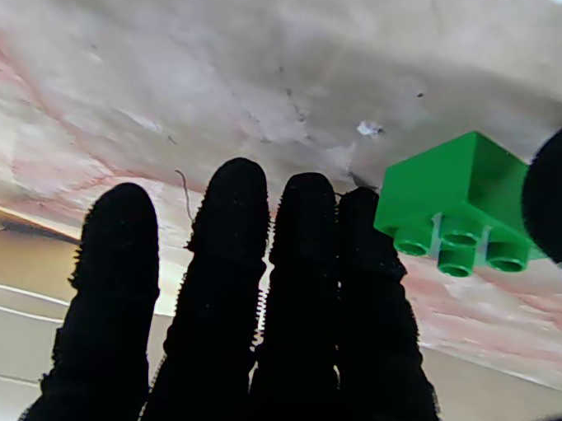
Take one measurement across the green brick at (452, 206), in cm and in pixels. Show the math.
Real size: about 3.2 cm
Opposite edges: (441, 145), (465, 275)
Size in the image = sqrt((465 - 441)^2 + (275 - 145)^2) = 132 px
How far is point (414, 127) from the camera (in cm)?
11.2
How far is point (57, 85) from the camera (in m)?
0.149
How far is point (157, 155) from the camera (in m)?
0.176
